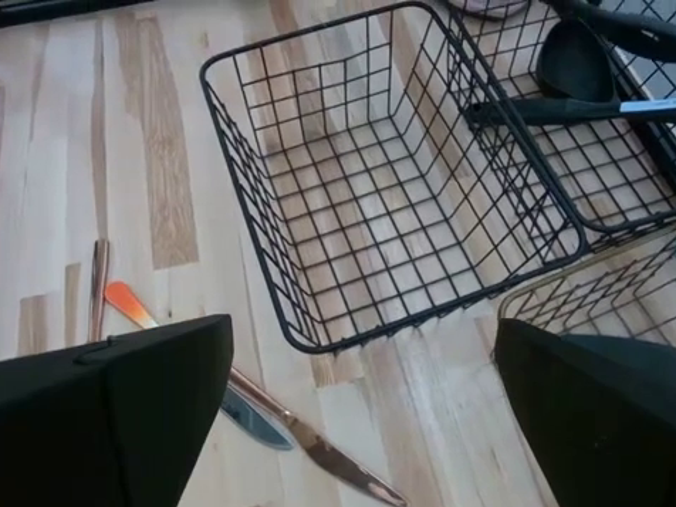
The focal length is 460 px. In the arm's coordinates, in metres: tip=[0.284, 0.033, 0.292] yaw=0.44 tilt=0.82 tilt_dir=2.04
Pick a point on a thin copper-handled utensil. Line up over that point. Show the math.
Thin copper-handled utensil: at (324, 453)
Spot straight below the gripper: (348, 445)
Gap right in the image ~ -0.020 m
Gap up in the image ~ -0.006 m
Image right, in the arm's axes = (cos(yaw), sin(yaw)) = (cos(0.44), sin(0.44)) = (0.905, 0.426)
Image up, in the arm's axes = (-sin(yaw), cos(yaw)) = (-0.426, 0.905)
Move = gap right * image right + gap up * image up = -0.020 * (0.905, 0.426) + (-0.006) * (-0.426, 0.905) = (-0.016, -0.014) m
Goal = tip + move = (0.284, 0.033) + (-0.016, -0.014) = (0.268, 0.019) m
Distance to move = sqrt((-0.016)**2 + (-0.014)**2) = 0.021 m
Lined up before the move (within 0.02 m)? 0.021 >= 0.02, so no
